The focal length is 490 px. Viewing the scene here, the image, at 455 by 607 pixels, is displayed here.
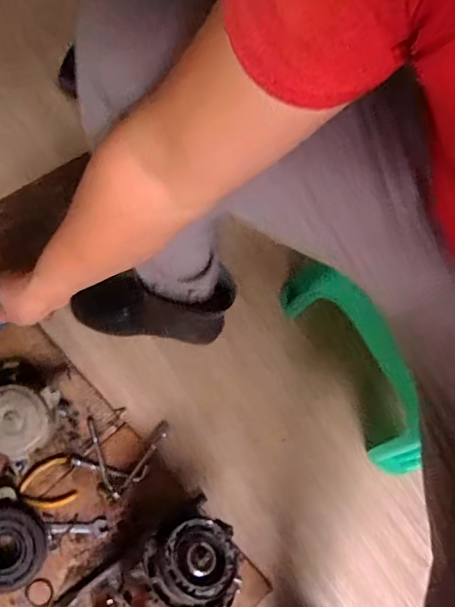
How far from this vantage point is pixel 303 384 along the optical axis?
0.833 meters

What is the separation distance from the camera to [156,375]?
2.591ft

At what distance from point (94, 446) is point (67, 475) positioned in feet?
0.196

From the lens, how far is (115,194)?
1.321 feet

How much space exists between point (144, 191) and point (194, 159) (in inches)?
2.84

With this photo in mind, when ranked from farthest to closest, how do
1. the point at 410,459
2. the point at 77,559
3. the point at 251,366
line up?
the point at 251,366 > the point at 410,459 > the point at 77,559

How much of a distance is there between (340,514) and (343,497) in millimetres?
26

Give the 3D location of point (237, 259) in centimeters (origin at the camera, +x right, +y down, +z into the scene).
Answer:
(1.3, -7.0, 87.3)

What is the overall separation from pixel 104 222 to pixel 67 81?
2.173 feet

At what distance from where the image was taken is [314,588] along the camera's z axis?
688 mm

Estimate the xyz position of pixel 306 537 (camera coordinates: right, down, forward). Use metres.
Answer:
(0.119, 0.356, 0.714)

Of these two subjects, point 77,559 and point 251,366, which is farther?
point 251,366

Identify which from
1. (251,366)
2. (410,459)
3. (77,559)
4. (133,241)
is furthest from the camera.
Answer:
(251,366)

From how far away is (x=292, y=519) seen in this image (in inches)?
28.24

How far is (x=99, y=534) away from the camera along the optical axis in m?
0.666

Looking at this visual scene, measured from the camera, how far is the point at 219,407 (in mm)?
790

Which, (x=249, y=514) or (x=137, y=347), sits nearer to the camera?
(x=249, y=514)

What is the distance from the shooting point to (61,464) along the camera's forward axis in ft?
2.274

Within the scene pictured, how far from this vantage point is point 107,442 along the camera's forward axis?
2.339ft

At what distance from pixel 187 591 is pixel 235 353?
1.363 ft

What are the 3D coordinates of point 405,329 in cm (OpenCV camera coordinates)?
(16.1, 2.8, 47.3)

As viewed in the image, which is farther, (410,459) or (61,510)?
(410,459)

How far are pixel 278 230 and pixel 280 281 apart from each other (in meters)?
0.379
